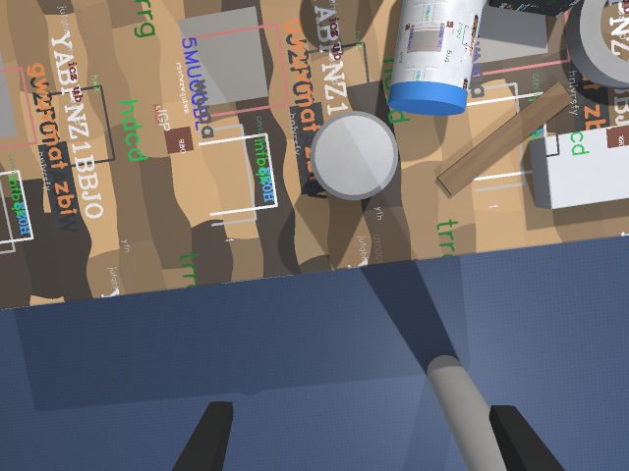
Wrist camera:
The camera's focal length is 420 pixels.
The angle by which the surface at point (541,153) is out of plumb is 0 deg.
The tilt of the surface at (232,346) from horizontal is 0 deg.
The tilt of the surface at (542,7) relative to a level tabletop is 90 deg.
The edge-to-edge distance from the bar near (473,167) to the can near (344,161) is 0.05 m.
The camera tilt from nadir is 8 deg.
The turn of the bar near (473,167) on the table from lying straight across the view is 40 deg.
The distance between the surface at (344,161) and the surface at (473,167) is 0.17 m.
